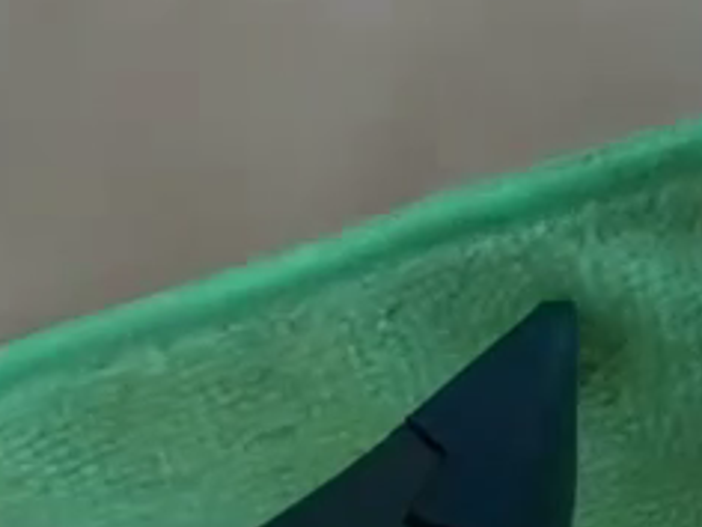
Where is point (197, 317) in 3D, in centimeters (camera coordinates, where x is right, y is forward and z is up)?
(-1.6, 11.6, -0.6)

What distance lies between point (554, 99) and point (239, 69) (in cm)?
3.5

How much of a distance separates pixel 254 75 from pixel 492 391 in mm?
49

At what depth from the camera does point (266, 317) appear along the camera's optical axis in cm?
11.5

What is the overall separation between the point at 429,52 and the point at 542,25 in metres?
0.013

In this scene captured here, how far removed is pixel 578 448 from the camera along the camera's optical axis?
105 mm

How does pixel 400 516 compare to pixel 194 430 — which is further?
pixel 194 430

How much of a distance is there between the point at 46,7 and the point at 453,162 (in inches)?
1.87

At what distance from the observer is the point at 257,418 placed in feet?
0.383

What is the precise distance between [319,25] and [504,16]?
20 millimetres

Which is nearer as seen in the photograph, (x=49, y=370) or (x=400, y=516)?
(x=400, y=516)

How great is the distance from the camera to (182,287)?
11.6 centimetres

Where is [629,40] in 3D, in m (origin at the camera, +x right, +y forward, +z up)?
(0.030, 0.102, 0.025)

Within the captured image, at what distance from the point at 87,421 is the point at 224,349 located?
18mm

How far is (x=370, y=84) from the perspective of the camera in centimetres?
10.9

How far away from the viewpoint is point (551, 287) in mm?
108

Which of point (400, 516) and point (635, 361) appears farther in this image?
point (635, 361)

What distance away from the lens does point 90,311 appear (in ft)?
0.393

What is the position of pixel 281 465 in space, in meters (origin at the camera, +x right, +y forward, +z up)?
(-0.007, 0.117, -0.023)

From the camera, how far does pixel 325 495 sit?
0.222 ft

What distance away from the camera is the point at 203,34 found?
111 mm
